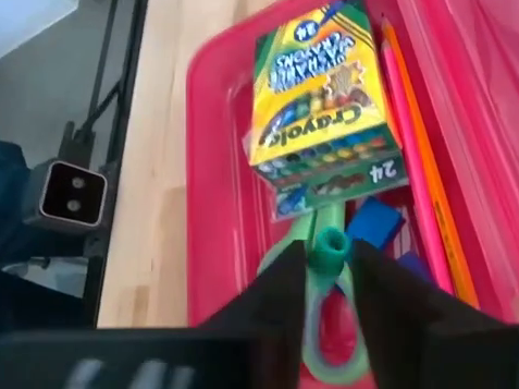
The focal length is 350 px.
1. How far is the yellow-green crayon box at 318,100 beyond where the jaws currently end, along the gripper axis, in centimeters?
Around 8.6 cm forward.
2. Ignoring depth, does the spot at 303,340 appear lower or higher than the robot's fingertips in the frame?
In the frame, the spot at 303,340 appears lower than the robot's fingertips.
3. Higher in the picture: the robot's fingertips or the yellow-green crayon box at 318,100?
In the picture, the yellow-green crayon box at 318,100 appears higher than the robot's fingertips.
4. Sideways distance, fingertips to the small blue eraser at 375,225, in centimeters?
Roughly 2.7 cm to the right for the small blue eraser at 375,225.
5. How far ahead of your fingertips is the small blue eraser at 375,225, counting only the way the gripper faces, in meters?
Something like 0.061 m.
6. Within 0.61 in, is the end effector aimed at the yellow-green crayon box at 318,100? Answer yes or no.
no
